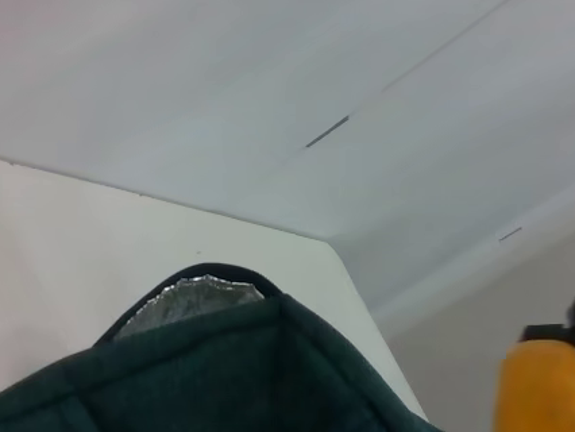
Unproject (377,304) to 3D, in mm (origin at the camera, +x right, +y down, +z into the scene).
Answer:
(141, 140, 1289)

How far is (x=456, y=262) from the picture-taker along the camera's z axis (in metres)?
1.265

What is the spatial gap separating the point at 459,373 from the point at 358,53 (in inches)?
41.32

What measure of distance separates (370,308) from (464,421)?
0.363 m

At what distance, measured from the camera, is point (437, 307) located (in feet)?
4.840

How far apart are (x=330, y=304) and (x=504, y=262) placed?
2.184 ft

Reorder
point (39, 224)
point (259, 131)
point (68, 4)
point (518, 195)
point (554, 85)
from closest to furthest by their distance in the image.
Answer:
point (68, 4), point (39, 224), point (259, 131), point (554, 85), point (518, 195)

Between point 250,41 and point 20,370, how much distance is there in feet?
0.753

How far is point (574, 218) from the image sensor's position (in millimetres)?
1343

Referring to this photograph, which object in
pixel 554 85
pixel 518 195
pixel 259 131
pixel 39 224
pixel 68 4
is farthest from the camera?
pixel 518 195

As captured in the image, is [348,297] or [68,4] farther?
[348,297]

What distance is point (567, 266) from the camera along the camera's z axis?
1442mm

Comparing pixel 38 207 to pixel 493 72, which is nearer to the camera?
pixel 38 207

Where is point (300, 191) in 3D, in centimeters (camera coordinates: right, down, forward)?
(1.2, -2.3, 74.4)

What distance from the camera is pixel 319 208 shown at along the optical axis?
810 millimetres

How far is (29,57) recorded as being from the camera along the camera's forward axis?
16.62 inches

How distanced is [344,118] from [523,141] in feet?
1.056

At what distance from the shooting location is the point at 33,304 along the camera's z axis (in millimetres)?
439

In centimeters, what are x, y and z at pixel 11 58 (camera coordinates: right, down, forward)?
(-13.8, -7.8, 41.7)

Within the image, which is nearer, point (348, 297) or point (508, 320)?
point (348, 297)

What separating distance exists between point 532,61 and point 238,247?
29.7cm

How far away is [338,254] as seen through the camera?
0.970m

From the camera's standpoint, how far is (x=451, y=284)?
1372 mm
